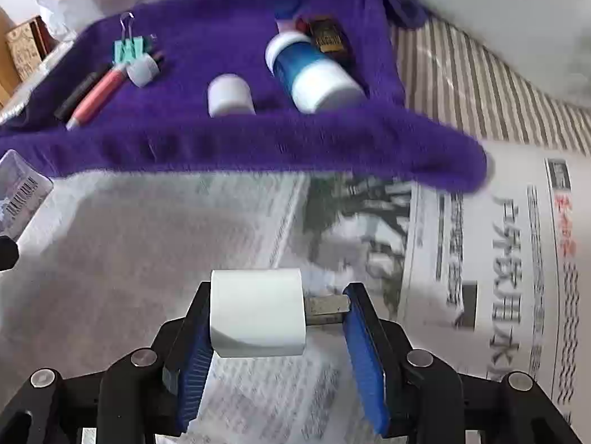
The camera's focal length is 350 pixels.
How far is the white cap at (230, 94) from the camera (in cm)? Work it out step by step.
Physical span ≈ 2.7 cm
Edges: (207, 96), (250, 93)
Span in the image = √((250 − 207)² + (96 − 93)²) = 43 px
Depth = focal length × physical span ÷ span in the image = 350 × 2.7 ÷ 43 = 22.0 cm
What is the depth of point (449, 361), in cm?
12.5
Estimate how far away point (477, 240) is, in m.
0.150
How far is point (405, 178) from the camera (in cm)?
17.8
